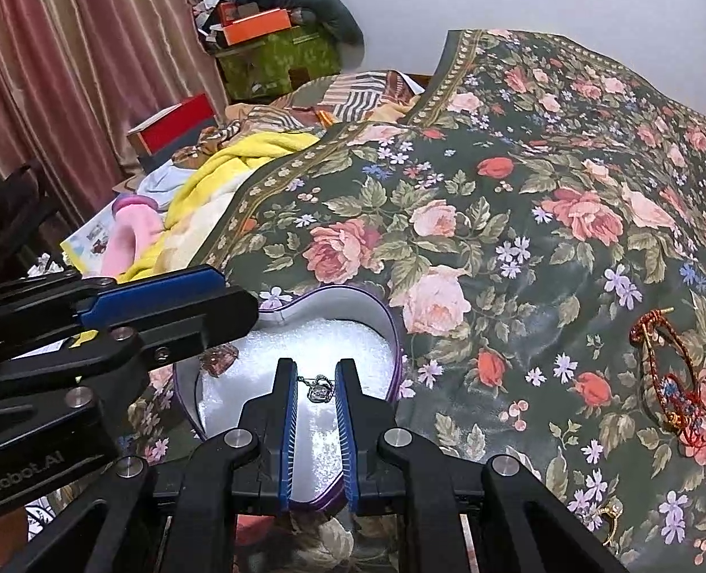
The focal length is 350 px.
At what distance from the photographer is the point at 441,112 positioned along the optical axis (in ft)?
1.540

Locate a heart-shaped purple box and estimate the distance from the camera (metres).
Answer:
(394, 341), 0.149 metres

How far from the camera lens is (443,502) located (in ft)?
0.196

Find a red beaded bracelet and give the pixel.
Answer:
[676, 380]

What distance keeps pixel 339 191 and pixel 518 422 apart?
0.671ft

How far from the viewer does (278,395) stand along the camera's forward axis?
9.7 cm

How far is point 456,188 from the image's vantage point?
244 millimetres

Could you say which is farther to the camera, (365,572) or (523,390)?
(523,390)

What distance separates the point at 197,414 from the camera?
131 millimetres

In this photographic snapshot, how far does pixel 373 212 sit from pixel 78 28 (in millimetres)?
1732

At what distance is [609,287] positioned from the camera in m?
0.163

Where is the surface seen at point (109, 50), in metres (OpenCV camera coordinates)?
(-1.078, -1.113, 1.052)

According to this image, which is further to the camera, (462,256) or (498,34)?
(498,34)

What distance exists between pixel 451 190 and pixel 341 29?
1556 mm

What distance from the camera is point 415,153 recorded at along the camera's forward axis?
28.9cm

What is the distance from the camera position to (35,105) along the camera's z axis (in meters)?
0.879

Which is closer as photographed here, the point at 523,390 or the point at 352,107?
the point at 523,390

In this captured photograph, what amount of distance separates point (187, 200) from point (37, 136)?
4.448 feet

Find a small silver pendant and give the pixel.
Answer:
(318, 388)

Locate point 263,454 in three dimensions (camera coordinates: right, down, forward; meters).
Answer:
(-0.020, 0.039, 0.073)
